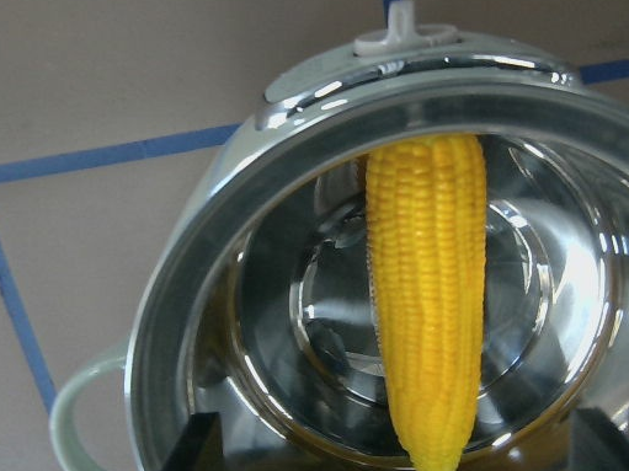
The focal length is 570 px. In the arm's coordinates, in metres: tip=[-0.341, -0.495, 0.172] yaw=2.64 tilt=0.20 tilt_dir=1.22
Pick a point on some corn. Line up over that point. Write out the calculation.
Corn: at (424, 181)
Going straight down, the gripper lands at: (368, 287)
Error right in the picture ≈ 0.021 m
Error up in the picture ≈ 0.050 m
Picture right, in the arm's axes = (cos(yaw), sin(yaw)) = (cos(2.64), sin(2.64)) = (-0.877, 0.481)
Picture up, in the arm's axes = (-sin(yaw), cos(yaw)) = (-0.481, -0.877)
Move = error right × picture right + error up × picture up = 0.021 × (-0.877, 0.481) + 0.050 × (-0.481, -0.877) = (-0.042, -0.034) m
Target = tip + move = (-0.341, -0.495) + (-0.042, -0.034) = (-0.383, -0.529) m
Distance to move = √((-0.042)² + (-0.034)²) = 0.054 m
Lined up already (within 0.02 m)? 0.054 ≥ 0.02, so no
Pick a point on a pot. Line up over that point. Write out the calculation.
Pot: at (612, 233)
Going straight down, the gripper lands at: (368, 287)
Error right in the picture ≈ 0.108 m
Error up in the picture ≈ 0.021 m
Picture right, in the arm's axes = (cos(yaw), sin(yaw)) = (cos(2.64), sin(2.64)) = (-0.877, 0.481)
Picture up, in the arm's axes = (-sin(yaw), cos(yaw)) = (-0.481, -0.877)
Move = error right × picture right + error up × picture up = 0.108 × (-0.877, 0.481) + 0.021 × (-0.481, -0.877) = (-0.105, 0.034) m
Target = tip + move = (-0.341, -0.495) + (-0.105, 0.034) = (-0.446, -0.461) m
Distance to move = √((-0.105)² + 0.034²) = 0.110 m
Lined up already (within 0.02 m)? 0.110 ≥ 0.02, so no
